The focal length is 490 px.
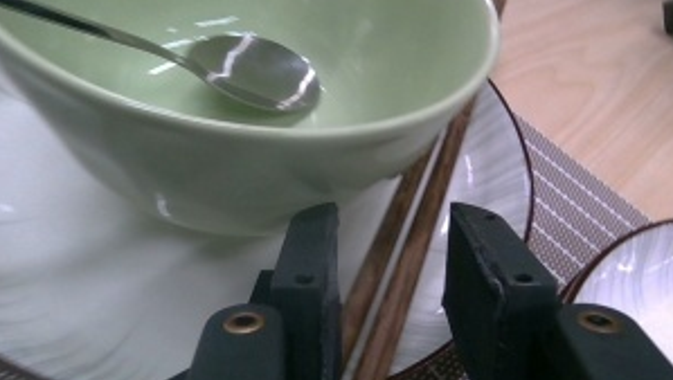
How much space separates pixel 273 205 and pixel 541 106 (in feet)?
0.617

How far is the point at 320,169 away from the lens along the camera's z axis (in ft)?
0.314

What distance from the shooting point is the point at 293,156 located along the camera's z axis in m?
0.089

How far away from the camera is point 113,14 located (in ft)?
0.486

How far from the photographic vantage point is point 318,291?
72 millimetres

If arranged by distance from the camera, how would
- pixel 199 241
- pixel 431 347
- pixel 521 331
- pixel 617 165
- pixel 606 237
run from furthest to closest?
pixel 617 165, pixel 606 237, pixel 199 241, pixel 431 347, pixel 521 331

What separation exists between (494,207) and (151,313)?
10.7cm

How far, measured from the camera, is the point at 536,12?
0.305 metres

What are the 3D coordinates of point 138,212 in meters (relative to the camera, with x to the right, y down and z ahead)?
(-0.062, 0.007, 0.153)

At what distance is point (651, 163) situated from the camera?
23.1 centimetres

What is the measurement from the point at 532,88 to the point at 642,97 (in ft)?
0.239

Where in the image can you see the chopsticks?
(406,248)

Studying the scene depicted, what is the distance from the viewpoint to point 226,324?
0.069m

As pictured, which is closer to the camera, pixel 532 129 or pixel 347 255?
pixel 347 255

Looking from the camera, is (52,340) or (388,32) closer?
(52,340)

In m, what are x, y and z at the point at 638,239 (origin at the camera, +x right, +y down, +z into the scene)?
(0.086, 0.014, 0.135)

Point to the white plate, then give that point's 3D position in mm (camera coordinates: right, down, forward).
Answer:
(16, 282), at (-80, 23, 123)

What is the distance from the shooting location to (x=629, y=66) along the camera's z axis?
28.7cm

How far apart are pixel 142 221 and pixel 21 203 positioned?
0.033m

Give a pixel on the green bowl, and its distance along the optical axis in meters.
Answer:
[239,156], 0.087 meters
